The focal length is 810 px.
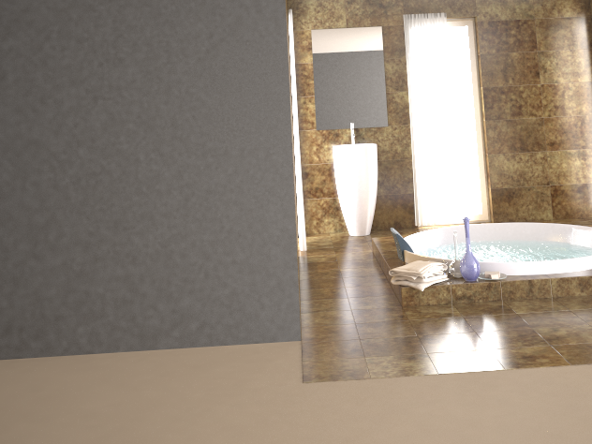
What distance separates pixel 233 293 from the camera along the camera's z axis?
5.04 meters

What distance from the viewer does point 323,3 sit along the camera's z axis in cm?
853

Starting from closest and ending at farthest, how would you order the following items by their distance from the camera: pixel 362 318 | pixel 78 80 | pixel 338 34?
pixel 78 80, pixel 362 318, pixel 338 34

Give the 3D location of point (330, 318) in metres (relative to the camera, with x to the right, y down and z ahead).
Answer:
(0.22, 0.58, 5.53)

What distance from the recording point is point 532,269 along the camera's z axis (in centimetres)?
579

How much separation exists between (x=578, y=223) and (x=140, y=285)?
517cm

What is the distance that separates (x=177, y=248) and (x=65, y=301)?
2.30 feet

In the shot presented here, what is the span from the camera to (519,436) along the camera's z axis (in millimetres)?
3589

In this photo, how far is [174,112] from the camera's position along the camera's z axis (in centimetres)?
489

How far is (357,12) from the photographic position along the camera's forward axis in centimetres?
854

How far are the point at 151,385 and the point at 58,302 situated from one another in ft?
3.03

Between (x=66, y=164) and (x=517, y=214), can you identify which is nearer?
(x=66, y=164)

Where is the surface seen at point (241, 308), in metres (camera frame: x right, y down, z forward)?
(-0.32, 0.47, 5.05)

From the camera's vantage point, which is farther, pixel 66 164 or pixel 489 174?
pixel 489 174

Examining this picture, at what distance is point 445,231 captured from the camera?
7.40 m

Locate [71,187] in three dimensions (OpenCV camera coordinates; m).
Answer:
(-1.32, -0.21, 4.95)

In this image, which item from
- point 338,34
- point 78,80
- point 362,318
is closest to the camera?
point 78,80

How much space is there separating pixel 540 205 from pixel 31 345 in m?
5.63

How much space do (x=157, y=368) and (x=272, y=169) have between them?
1.22m

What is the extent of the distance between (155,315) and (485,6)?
17.4 ft

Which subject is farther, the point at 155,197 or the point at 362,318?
the point at 362,318

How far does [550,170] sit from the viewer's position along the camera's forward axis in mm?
8786

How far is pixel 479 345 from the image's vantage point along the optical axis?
478 centimetres
